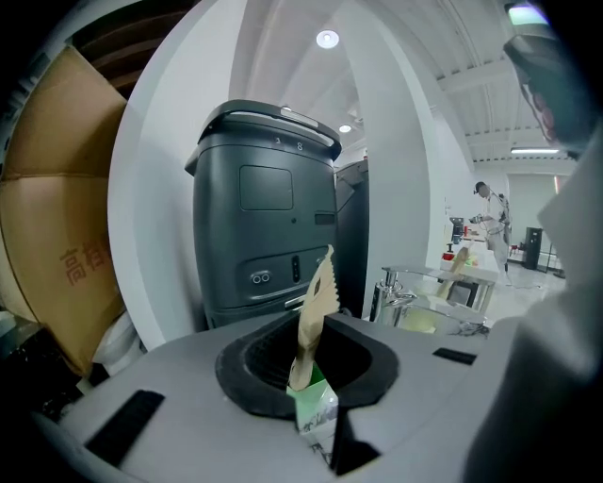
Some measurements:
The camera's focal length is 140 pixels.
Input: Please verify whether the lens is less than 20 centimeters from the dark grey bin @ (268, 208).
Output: no
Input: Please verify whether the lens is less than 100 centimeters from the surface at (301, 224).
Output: yes
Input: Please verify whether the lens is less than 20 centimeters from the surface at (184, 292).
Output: no
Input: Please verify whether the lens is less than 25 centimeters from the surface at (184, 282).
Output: no
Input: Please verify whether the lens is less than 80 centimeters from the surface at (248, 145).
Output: yes
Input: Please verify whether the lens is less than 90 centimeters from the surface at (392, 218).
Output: yes
